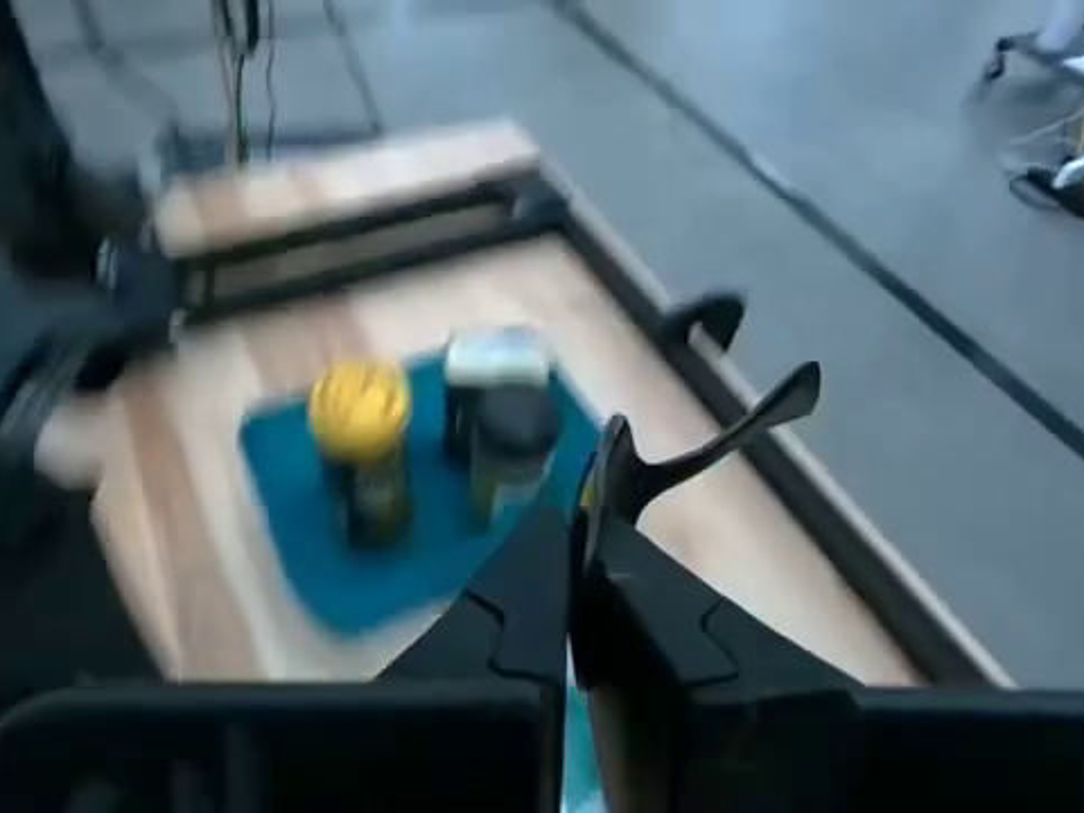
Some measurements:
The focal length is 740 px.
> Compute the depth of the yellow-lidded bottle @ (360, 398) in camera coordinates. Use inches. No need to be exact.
The yellow-lidded bottle @ (360, 398) sits about 14 inches away.
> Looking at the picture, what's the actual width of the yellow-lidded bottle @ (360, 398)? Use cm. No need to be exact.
My estimate is 4 centimetres.
